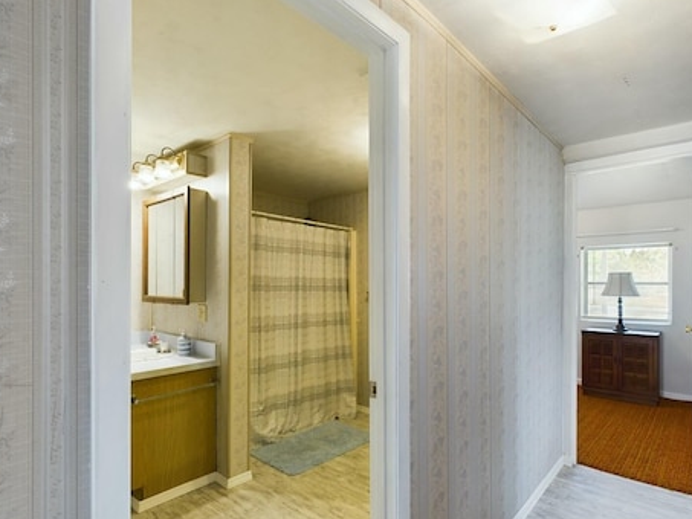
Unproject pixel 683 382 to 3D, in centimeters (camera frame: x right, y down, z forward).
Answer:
(380, 139, 416)

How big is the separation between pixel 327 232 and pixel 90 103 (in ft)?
10.9

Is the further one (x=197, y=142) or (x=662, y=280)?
(x=662, y=280)

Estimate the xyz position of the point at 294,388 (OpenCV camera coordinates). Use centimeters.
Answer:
(-46, 117, 354)

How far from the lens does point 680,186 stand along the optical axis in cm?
388

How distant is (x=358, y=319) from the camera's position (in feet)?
14.2

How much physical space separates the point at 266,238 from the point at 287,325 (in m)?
0.79

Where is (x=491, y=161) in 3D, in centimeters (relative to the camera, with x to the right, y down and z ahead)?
(71, -47, 195)

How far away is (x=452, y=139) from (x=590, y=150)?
1.78 m

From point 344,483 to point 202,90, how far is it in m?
2.52

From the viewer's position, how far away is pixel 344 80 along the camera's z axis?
2.11 m

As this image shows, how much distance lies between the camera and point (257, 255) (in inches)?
132

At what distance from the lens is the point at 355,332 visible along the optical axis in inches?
168

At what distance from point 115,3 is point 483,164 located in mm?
1535

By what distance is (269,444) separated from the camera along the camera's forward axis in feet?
10.7

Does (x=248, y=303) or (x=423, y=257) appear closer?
(x=423, y=257)

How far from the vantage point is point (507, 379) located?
198 cm

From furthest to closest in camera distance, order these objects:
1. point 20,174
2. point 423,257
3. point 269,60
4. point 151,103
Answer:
point 151,103
point 269,60
point 423,257
point 20,174

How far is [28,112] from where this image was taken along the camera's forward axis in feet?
2.16

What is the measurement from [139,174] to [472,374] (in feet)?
8.94

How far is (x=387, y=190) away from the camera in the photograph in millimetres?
1328

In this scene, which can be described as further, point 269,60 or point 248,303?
point 248,303

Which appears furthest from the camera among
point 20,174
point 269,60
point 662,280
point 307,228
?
point 662,280
